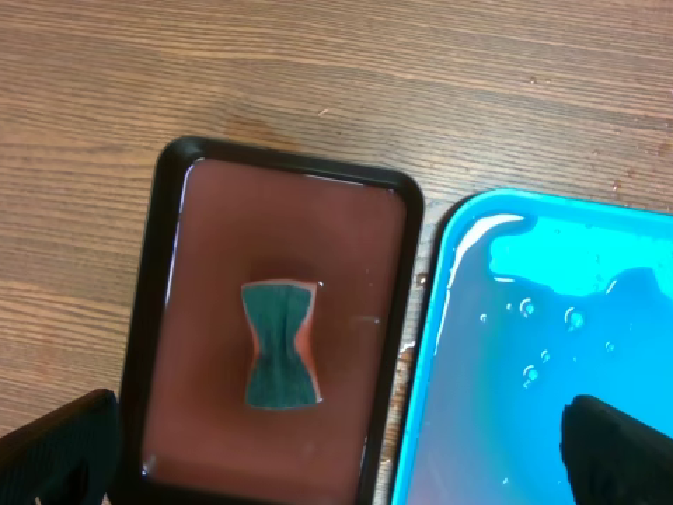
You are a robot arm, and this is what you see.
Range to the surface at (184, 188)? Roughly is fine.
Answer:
Estimated at 14 in.
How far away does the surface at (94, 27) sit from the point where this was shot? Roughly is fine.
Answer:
Somewhere near 14 in.
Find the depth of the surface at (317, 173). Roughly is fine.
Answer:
It's roughly 14 in from the lens.
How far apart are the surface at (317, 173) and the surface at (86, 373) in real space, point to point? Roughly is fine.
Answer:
I'd say 9 in.
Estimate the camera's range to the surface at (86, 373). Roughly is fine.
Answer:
Around 14 in.
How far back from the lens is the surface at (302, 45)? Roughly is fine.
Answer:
Roughly 14 in from the viewpoint.
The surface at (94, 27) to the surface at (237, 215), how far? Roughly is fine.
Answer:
The distance is about 7 in.
